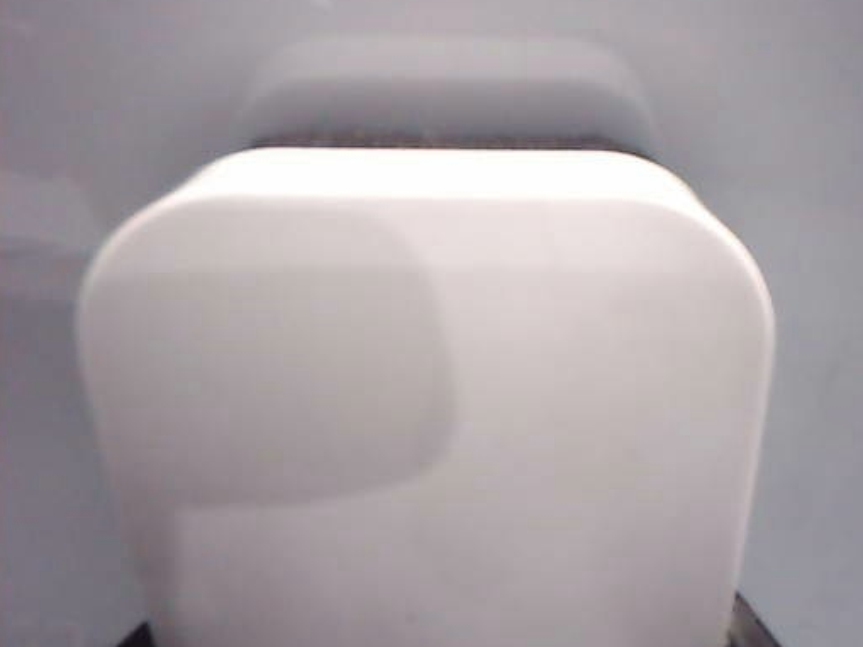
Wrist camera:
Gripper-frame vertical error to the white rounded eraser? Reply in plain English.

35 mm up in the wrist view.

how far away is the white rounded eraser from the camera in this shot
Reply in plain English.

The depth is 69 mm.

